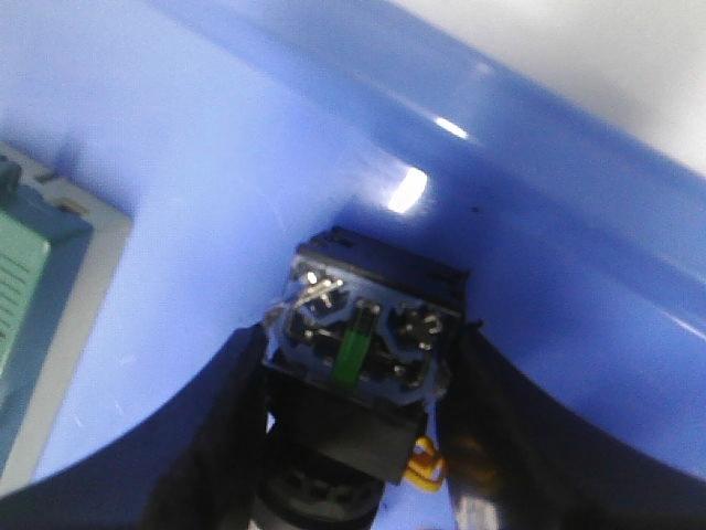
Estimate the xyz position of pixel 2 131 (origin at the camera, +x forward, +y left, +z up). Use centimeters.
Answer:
(14.4, 9.2, 2.9)

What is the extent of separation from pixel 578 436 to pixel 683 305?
5.8 cm

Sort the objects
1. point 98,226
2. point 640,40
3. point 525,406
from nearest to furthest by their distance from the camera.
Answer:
point 525,406
point 640,40
point 98,226

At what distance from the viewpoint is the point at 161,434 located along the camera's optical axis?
7.6 centimetres

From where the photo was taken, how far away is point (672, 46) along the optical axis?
0.11 metres

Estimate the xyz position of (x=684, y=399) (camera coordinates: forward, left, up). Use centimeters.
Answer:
(12.2, -7.4, -3.6)

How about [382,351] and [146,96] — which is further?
[146,96]

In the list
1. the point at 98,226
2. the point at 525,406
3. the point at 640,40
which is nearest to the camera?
the point at 525,406

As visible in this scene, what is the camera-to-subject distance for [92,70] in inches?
5.32

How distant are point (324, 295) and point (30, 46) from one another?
0.10 meters

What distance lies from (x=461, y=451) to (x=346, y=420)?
0.073ft

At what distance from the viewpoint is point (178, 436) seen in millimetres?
74

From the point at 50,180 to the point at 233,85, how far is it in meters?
0.05

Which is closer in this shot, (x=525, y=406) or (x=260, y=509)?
(x=525, y=406)

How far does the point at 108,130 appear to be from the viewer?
0.14m

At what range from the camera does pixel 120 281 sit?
0.15 metres

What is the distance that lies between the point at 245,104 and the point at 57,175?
5.5 cm

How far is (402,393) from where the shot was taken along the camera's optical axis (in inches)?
4.03

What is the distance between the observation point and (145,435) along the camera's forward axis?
0.08 metres

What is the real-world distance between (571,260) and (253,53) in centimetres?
8.5

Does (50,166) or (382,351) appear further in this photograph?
(50,166)

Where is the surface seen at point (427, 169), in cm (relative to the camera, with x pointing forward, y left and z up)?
(12.1, -1.6, 1.6)

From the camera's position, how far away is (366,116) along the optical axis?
0.12 metres
